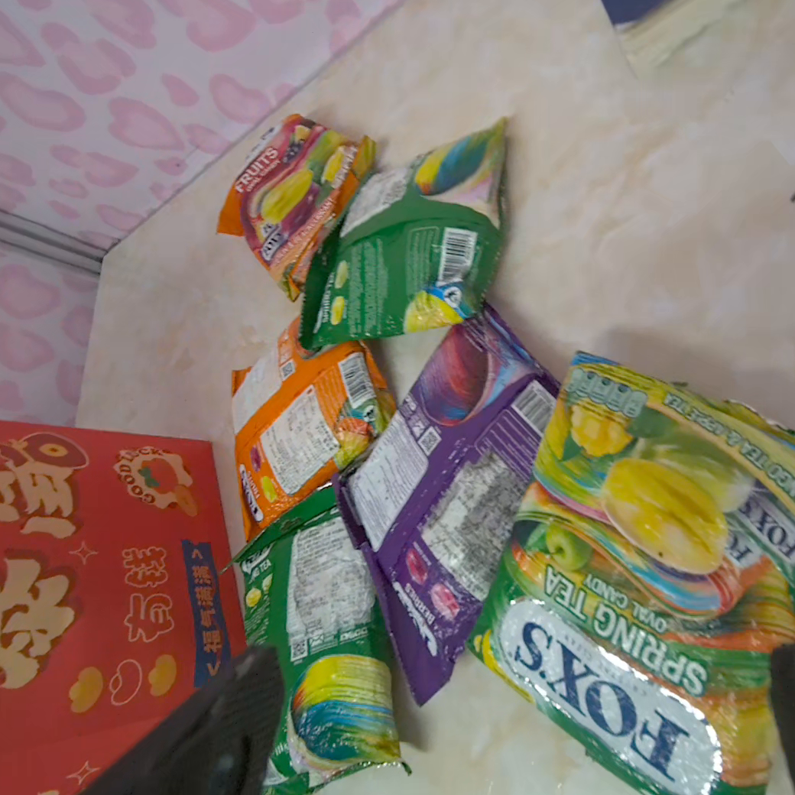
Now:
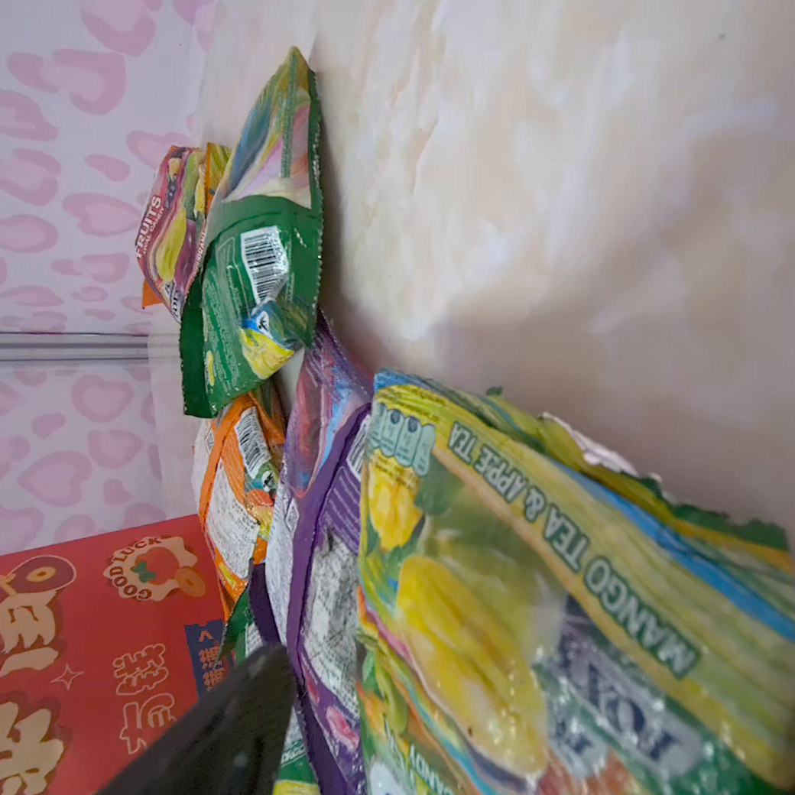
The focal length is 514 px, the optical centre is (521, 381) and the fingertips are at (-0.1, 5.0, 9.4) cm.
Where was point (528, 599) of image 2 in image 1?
[727, 481]
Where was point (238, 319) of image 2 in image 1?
[422, 284]
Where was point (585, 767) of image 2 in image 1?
[746, 563]
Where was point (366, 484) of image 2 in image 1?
[567, 417]
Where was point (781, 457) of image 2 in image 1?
out of view
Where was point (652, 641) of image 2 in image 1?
out of view
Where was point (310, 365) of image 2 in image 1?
[470, 335]
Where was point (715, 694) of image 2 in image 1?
out of view
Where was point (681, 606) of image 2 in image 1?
out of view
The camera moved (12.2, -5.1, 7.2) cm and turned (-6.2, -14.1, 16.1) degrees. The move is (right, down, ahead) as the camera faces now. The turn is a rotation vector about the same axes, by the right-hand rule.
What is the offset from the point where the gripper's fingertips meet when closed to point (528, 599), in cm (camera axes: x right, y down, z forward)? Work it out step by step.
Match in image 1: (727, 481)
Lens distortion: small
Corrected for the turn = (727, 481) rotated by (6.2, 14.1, -16.1) degrees = (905, 347)
Shift in x = 905 - 528 = 377 px
Pixels from centre = 905 - 521 = 384 px
Depth = (focal length * move right - pixels from centre * move ahead) / shift = (514 * 12.2 - 384 * 7.2) / 377 = (6270.8 - 2764.8) / 377 = 3506 / 377 = 9.3 cm
Right of the camera ~ 0.1 cm
Down from the camera ~ 3.7 cm
From the fingertips = (right, down, depth) - fingertips = (0.1, 3.7, 9.3) - (-0.1, 5.0, 9.4) = (0.2, -1.3, -0.1) cm
Between the fingers? maybe
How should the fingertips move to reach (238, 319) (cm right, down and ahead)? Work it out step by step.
Match in image 1: (422, 284)
Lens distortion: small
Corrected for the turn = (422, 284) rotated by (6.2, 14.1, -16.1) degrees = (517, 242)
Shift in x = 517 - 238 = 279 px
Pixels from centre = 517 - 521 = -4 px
Depth = (focal length * move right - pixels from centre * move ahead) / shift = (514 * 12.2 - (-4) * 7.2) / 279 = (6270.8 - (-28.8)) / 279 = 6299.6 / 279 = 22.6 cm
Right of the camera = (x - centre x) * depth / focal length = (238 - 521) * 22.6 / 514 = -12.4 cm
Down from the camera = (y - centre y) * depth / focal length = (319 - 381) * 22.6 / 514 = -2.7 cm
From the fingertips = (right, down, depth) - fingertips = (-12.4, -2.7, 22.6) - (-0.1, 5.0, 9.4) = (-12.3, -7.7, 13.2) cm
Between the fingers? no
